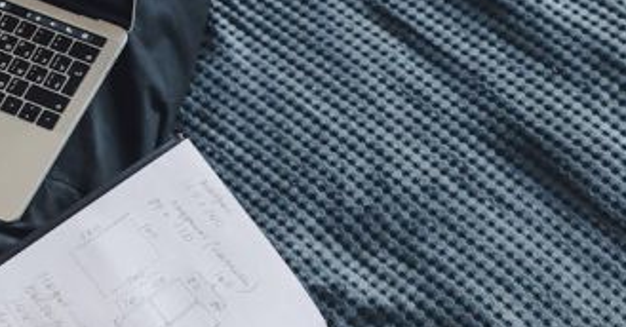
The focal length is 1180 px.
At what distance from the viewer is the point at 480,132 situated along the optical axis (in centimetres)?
110

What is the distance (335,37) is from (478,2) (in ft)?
0.48

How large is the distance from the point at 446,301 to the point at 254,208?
0.63 feet

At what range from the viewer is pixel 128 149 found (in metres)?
1.06

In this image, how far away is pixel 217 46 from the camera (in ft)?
3.78

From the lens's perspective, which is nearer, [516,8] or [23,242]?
[23,242]

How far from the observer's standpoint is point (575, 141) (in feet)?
3.57

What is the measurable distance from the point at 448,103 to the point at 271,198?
19cm

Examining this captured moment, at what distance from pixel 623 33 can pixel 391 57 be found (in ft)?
0.73

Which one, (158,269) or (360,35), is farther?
(360,35)

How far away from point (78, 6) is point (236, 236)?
0.25m

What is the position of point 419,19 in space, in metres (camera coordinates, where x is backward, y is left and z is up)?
(-1.16, -0.10, 0.14)

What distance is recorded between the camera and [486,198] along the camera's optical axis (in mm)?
1067

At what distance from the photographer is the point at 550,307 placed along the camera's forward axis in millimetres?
1015

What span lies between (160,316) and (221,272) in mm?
63

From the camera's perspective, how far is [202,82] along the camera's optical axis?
1.14 m

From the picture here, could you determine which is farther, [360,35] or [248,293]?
[360,35]

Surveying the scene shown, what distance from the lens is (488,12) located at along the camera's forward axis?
1.17 metres

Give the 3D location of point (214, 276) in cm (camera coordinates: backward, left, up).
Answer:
(-98, 8, -9)

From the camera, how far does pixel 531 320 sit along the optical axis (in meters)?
1.01

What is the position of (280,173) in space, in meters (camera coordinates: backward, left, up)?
(-1.08, 0.03, -0.01)
